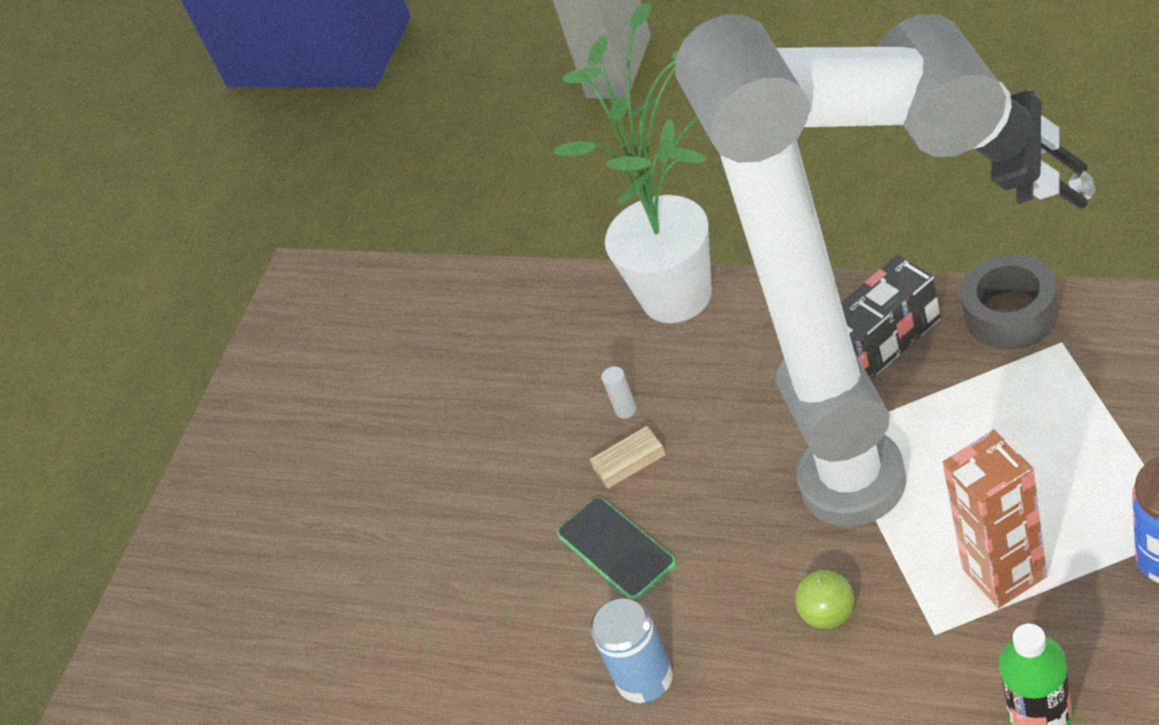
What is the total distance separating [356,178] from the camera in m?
3.808

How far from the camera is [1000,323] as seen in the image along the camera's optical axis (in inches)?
86.05

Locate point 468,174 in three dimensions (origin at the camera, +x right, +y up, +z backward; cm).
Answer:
(-22.7, 38.4, -372.5)

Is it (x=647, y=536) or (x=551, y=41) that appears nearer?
(x=647, y=536)

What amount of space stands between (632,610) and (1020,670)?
416 mm

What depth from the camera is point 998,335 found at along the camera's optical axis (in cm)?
220.4

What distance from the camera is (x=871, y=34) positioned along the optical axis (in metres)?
3.679

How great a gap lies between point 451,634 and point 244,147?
6.768ft

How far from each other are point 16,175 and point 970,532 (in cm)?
283.4

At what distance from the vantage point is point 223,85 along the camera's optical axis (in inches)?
163.04

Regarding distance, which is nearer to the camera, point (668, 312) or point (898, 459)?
point (898, 459)

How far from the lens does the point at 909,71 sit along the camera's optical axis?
170.5cm

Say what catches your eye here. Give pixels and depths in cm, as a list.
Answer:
- phone (617, 548): 216.9 cm
- box (996, 517): 187.7 cm

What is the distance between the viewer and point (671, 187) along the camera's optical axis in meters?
3.545

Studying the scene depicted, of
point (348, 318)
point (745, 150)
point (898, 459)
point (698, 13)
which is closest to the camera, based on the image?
point (745, 150)

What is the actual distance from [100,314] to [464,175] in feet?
2.636

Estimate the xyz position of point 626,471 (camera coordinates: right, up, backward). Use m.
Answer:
(0.057, -0.134, -2.236)

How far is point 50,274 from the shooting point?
3869 mm
